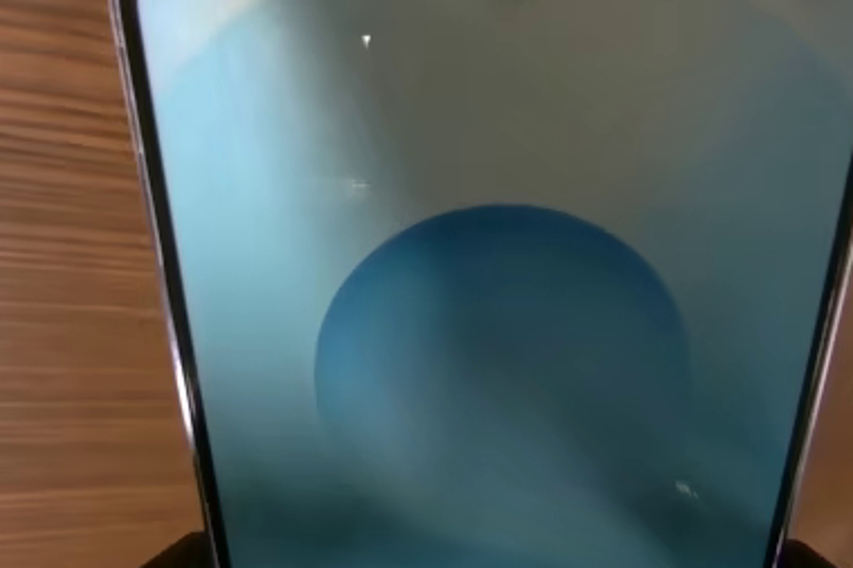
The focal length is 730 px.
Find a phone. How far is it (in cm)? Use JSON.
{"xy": [503, 122], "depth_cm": 6.6}
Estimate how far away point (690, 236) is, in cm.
7.0
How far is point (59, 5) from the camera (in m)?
0.11
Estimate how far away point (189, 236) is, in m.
0.07
